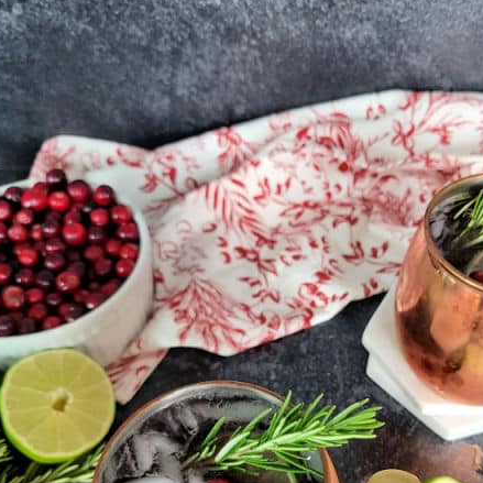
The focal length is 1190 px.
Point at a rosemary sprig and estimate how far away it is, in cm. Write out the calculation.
Location: (286, 436)
Endpoints: (183, 462), (376, 414)
Apparent span = √((376 - 183)² + (462 - 414)²) = 199 px
Physical span ≈ 7.3 cm
Depth = focal length · physical span / apparent span = 1190 · 7.3 / 199 = 43.7 cm
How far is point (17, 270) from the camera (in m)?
0.62
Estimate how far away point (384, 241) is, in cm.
68.9
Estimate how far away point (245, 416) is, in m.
0.45
